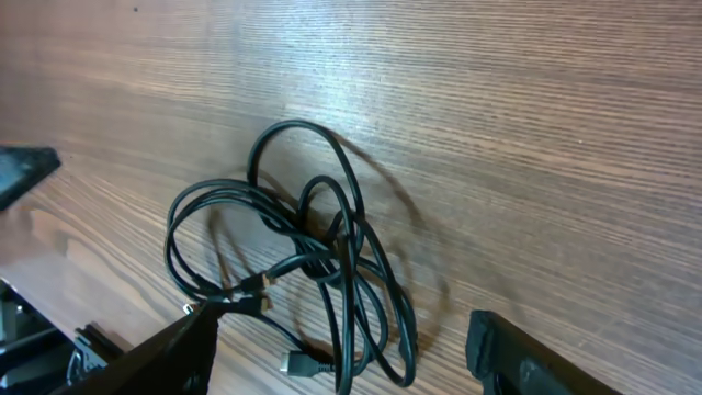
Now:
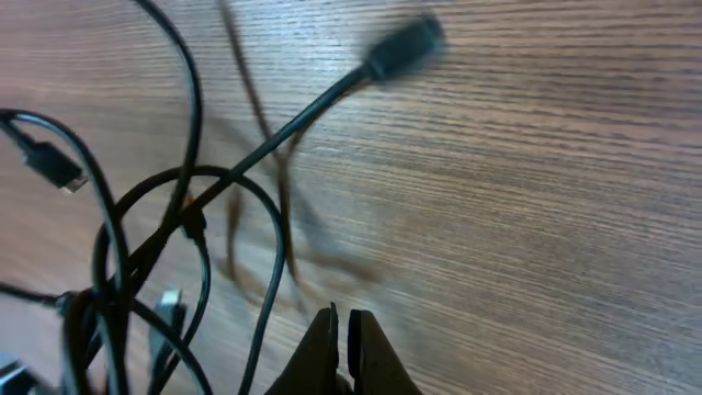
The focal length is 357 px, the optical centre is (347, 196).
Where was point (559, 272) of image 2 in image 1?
[446, 226]
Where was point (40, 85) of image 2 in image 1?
[133, 81]
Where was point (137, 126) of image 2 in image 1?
[198, 116]
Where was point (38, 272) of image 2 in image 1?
[86, 225]
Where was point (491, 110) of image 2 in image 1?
[415, 125]
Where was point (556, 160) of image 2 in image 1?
[446, 157]
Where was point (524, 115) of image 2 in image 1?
[432, 130]
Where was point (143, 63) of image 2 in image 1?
[213, 75]
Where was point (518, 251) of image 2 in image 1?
[424, 212]
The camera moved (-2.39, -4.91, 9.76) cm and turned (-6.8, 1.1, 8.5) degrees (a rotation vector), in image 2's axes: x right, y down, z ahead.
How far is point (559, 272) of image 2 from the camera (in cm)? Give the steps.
Match in image 1: (446, 226)
Lens distortion: small
With the camera's turn undone = (446, 226) rotated by (6.8, -1.1, -8.5) degrees = (439, 169)
Shift in x = 439 - 559 = -120 px
Pixels from centre = 439 - 347 = 92 px
Depth = (focal length × move right - pixels from centre × move ahead) / shift = (357 × (-2.39) - 92 × 9.76) / (-120) = (-853.23 - 897.92) / (-120) = -1751.15 / (-120) = 14.6 cm
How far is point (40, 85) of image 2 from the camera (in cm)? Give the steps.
Match in image 1: (133, 81)
Lens distortion: small
With the camera's turn undone = (133, 81) rotated by (6.8, -1.1, -8.5) degrees = (96, 67)
Shift in x = 96 - 40 = 56 px
Pixels from centre = 96 - 347 = -251 px
Depth = (focal length × move right - pixels from centre × move ahead) / shift = (357 × (-2.39) - (-251) × 9.76) / 56 = (-853.23 - (-2449.76)) / 56 = 1596.53 / 56 = 28.5 cm
